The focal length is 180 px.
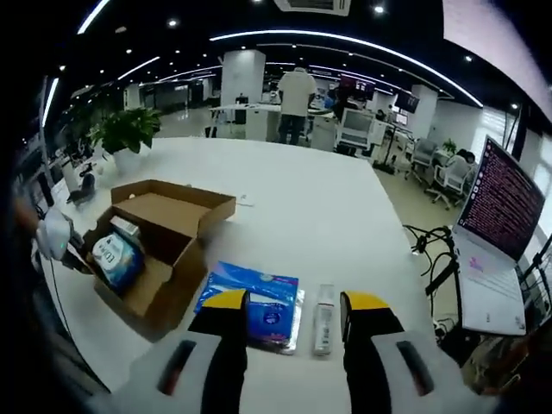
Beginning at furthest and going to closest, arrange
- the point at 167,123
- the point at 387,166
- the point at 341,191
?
the point at 167,123, the point at 387,166, the point at 341,191

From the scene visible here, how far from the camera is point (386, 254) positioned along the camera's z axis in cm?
39.2

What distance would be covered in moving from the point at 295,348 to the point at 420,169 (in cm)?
390.0

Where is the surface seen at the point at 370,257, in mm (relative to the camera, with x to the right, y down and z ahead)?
(185, 107, 380)

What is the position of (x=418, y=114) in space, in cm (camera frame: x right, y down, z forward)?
(397.5, -297.8, 397.5)

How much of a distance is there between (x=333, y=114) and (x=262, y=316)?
3.38 metres

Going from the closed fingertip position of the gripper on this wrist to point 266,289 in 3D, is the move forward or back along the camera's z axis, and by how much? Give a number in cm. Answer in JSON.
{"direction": "forward", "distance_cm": 10.5}

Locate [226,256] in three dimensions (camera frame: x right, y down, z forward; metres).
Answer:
(-0.128, 0.092, 0.342)

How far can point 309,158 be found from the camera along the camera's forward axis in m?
0.83

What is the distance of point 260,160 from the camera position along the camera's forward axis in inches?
29.44

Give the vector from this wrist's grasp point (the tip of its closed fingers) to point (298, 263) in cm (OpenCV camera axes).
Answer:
(0.7, 5.0, 22.4)

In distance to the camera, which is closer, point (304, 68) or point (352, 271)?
point (352, 271)

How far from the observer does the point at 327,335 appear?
210 mm

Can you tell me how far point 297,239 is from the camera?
40.6 cm

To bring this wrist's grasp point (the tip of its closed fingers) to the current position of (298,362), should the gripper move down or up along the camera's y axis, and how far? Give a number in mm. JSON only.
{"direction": "down", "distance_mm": 166}

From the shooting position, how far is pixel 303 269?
1.120 feet

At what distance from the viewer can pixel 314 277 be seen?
32.9 cm

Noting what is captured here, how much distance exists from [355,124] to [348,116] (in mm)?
139

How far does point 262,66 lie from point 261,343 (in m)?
6.09

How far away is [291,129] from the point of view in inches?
101.14

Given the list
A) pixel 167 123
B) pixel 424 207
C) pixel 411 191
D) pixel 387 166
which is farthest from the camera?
pixel 167 123

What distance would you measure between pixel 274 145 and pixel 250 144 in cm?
13.3

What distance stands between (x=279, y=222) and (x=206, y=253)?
19.0 cm

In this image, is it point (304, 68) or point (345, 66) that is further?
point (345, 66)

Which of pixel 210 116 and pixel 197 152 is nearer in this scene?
pixel 197 152

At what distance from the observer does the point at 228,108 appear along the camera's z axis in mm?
2914

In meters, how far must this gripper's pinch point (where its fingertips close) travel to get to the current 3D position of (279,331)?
0.12
